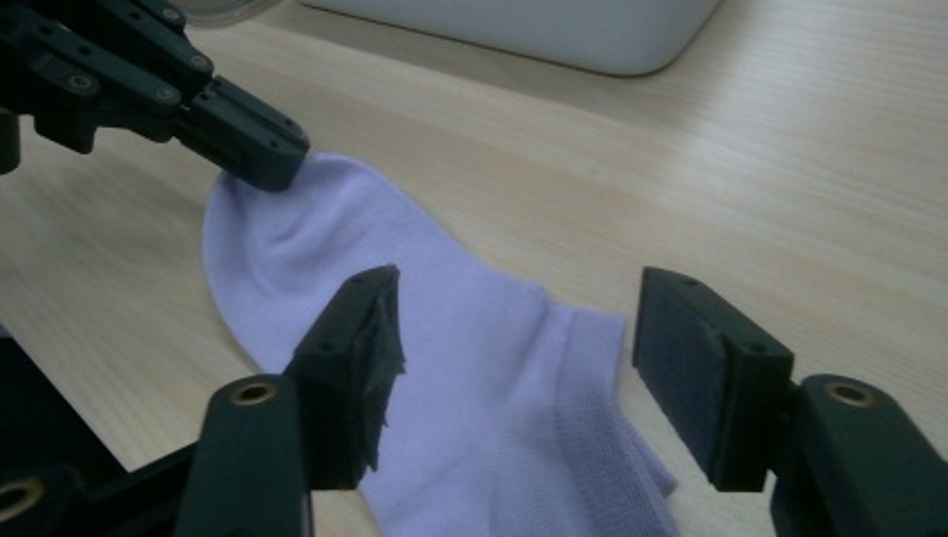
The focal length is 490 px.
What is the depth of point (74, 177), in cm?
26.6
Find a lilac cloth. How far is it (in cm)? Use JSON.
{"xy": [517, 457], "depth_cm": 13.5}
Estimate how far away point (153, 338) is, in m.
0.19
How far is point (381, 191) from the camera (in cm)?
21.0
